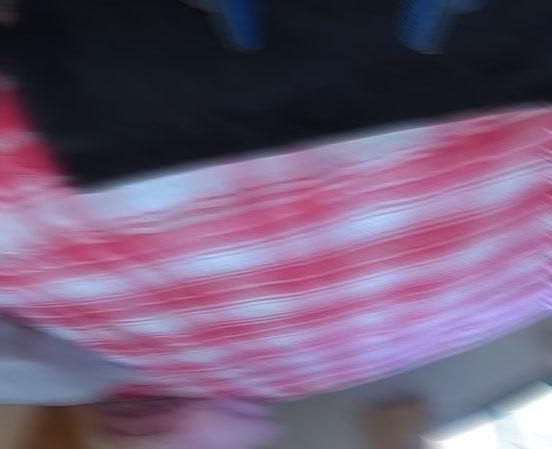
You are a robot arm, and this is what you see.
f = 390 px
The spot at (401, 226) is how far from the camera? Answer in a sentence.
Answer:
The photo places the spot at (401, 226) at a depth of 42.2 centimeters.
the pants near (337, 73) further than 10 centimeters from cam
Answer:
Yep.
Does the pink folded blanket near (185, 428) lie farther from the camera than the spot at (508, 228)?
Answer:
Yep.
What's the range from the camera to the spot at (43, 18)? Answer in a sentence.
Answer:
Relative to the camera, the spot at (43, 18) sits at a depth of 12.2 centimeters.
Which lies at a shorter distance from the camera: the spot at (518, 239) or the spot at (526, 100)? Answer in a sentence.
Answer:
Depth-wise, of the spot at (518, 239) and the spot at (526, 100), the nearer is the spot at (526, 100).
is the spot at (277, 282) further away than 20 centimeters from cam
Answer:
Yep.
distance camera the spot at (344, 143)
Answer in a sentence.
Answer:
Judging by eye, the spot at (344, 143) is 25.5 centimeters from the camera.
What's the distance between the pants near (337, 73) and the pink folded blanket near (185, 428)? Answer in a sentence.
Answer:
The distance from the pants near (337, 73) to the pink folded blanket near (185, 428) is 110.4 centimeters.
